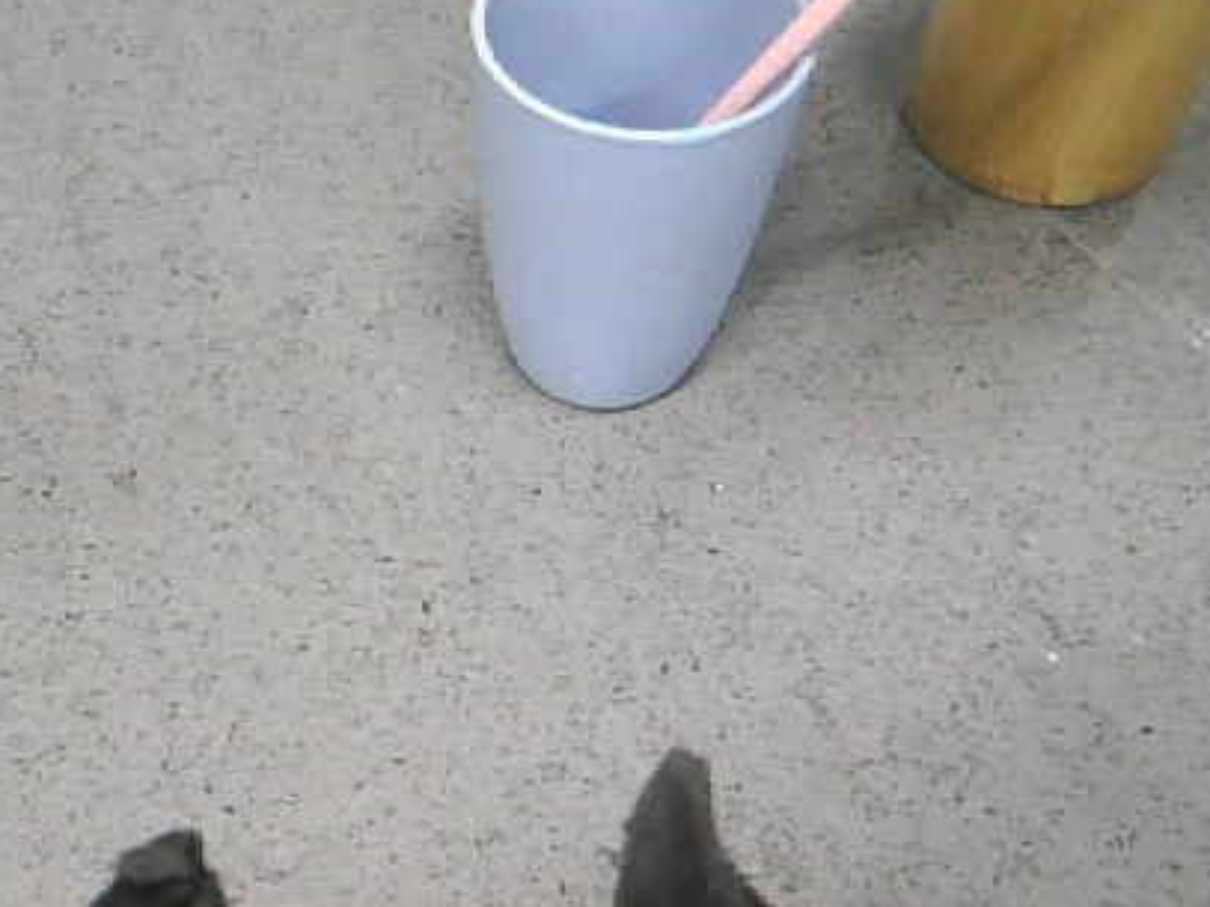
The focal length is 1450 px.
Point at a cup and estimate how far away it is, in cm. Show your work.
Location: (631, 212)
Opposite edges: (480, 185), (774, 185)
Size in the image = 774 − 480 = 294 px
True size ≈ 6.9 cm
Depth = focal length × true size / size in the image = 1450 × 6.9 / 294 = 34.0 cm
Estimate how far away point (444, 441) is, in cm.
40.1
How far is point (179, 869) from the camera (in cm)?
10.9
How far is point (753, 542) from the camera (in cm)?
38.2
